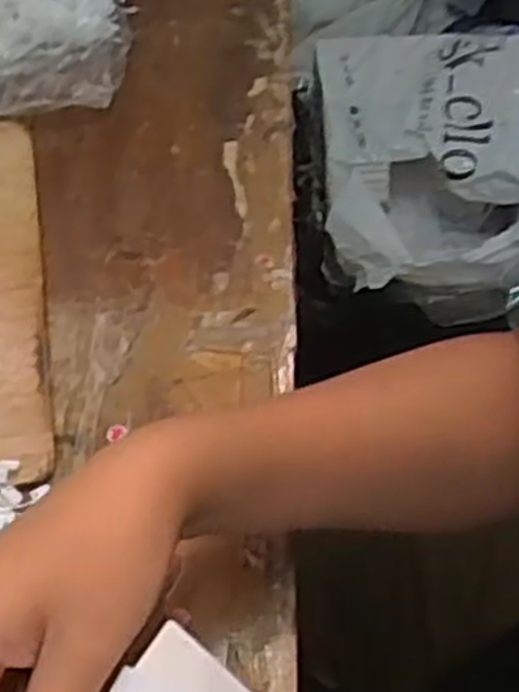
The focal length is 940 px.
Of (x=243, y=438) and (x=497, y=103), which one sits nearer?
(x=243, y=438)

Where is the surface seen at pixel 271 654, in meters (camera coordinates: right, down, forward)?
(0.005, 0.133, 0.399)

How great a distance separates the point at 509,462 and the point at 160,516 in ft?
0.56

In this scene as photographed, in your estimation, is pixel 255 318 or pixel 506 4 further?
pixel 506 4

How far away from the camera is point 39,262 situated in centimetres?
51.9

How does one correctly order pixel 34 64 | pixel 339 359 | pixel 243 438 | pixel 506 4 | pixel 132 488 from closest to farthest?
pixel 132 488 → pixel 243 438 → pixel 34 64 → pixel 339 359 → pixel 506 4

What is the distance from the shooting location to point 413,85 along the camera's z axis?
972 millimetres

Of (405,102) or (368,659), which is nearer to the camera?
(368,659)

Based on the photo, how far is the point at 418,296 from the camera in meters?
0.93

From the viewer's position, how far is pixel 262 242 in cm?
53.1

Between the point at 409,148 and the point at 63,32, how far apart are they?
0.42 meters

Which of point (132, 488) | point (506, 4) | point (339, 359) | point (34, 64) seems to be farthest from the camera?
point (506, 4)

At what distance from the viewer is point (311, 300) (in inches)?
38.17

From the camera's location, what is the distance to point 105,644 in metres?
0.29

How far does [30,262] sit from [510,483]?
0.921 ft

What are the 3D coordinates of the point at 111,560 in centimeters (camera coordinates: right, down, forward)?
(-4.8, 7.0, 30.4)

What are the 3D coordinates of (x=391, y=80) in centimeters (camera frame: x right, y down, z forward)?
(13.7, -27.5, 98.3)

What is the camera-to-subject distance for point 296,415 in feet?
1.22

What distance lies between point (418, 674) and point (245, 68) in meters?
0.41

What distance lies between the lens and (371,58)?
3.294 feet

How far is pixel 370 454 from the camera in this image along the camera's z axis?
0.39 m

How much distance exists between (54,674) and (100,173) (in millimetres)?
344

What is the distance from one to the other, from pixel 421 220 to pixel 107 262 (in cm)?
52.4
